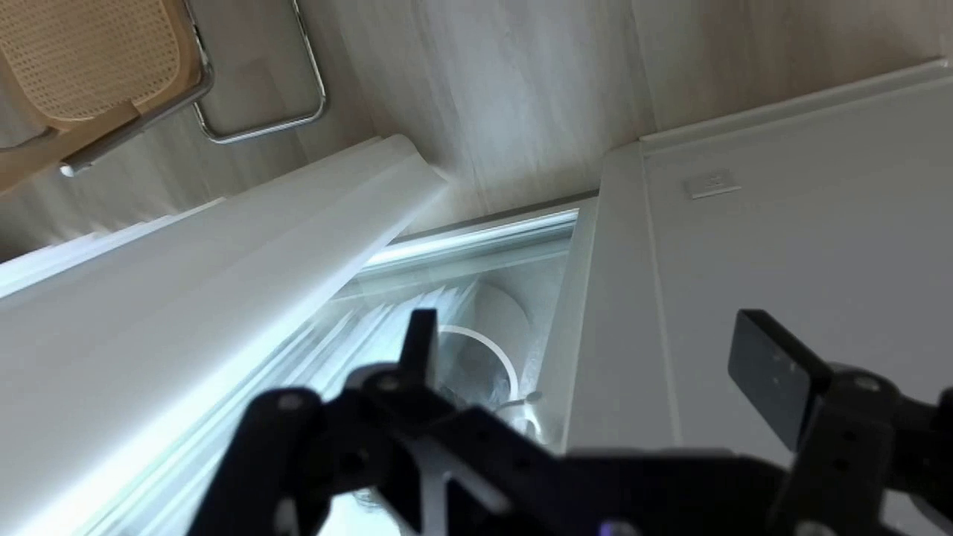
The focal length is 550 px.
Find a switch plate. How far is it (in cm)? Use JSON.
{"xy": [716, 183], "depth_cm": 87.0}
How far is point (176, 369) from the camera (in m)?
0.604
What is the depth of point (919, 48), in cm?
113.5
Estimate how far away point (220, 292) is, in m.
0.706
